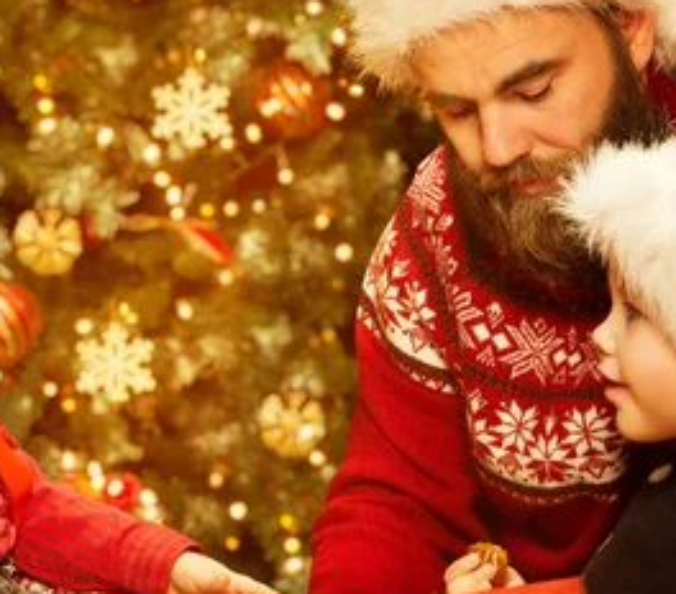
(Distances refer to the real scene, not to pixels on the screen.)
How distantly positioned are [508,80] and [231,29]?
107 cm

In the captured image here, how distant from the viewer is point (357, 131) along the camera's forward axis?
10.8 ft

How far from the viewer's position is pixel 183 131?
10.4 feet

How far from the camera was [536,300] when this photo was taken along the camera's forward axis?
2.37 m

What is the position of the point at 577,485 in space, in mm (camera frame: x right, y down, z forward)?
(328, 259, 2397)

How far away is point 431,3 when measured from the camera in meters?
2.19

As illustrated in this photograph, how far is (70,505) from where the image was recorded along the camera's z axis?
2338 millimetres

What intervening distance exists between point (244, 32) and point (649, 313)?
54.7 inches

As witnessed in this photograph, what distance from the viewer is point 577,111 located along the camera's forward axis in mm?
2218

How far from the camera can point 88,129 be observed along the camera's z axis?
312 cm

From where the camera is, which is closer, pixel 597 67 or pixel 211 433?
pixel 597 67

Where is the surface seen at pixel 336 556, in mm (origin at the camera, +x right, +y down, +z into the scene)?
(-3, 371, 2448)

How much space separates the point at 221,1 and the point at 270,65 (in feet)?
0.50

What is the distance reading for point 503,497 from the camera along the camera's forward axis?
2.48m

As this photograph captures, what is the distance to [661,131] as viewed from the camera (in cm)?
227

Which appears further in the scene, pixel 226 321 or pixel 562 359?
pixel 226 321

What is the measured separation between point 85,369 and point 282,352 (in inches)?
14.9

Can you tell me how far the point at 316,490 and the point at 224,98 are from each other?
0.78m

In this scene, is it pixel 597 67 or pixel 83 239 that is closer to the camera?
pixel 597 67

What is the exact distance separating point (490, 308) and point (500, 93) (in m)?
0.33

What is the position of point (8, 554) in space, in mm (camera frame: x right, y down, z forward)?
(-447, 351, 2295)
